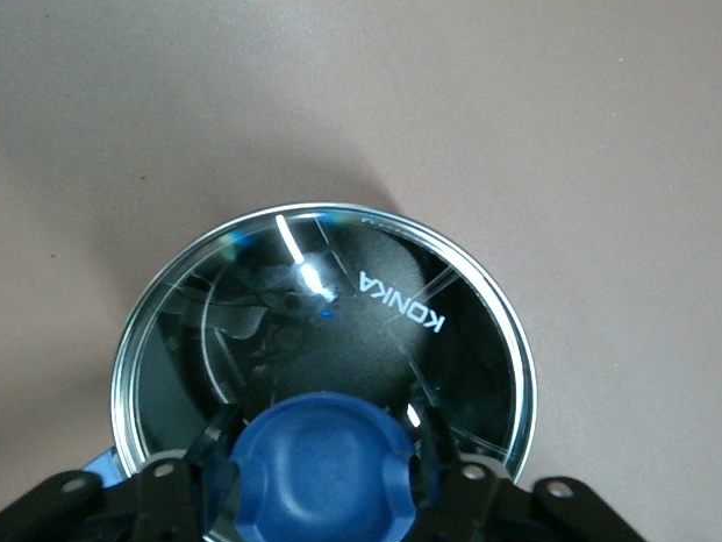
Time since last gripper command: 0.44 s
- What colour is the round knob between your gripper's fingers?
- Blue
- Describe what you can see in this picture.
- A black gripper is positioned around the blue knob of a round glass lid, with a plain greyish-beige surface behind it.
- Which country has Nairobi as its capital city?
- Kenya
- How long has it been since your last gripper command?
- 0.44 s
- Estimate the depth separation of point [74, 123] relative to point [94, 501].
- It's 13.6 cm deeper.
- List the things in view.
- Glass lid, blue knob, black gripper fingers, greyish-beige surface
